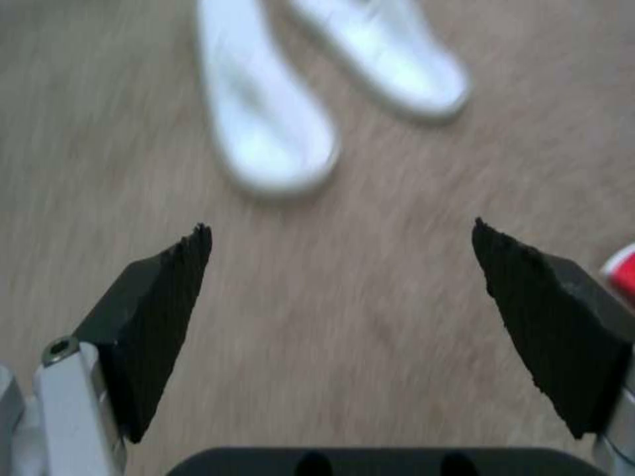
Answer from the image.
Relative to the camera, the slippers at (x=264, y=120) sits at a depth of 11.3 inches.
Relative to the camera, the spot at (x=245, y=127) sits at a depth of 11.3 inches.
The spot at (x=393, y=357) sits 9.0 inches from the camera.
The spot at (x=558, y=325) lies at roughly 3.3 inches from the camera.
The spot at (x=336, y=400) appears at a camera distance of 8.4 inches.
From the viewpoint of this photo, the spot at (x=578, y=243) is 11.1 inches away.
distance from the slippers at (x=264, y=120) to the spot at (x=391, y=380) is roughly 7.6 inches
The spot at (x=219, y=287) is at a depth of 9.5 inches.
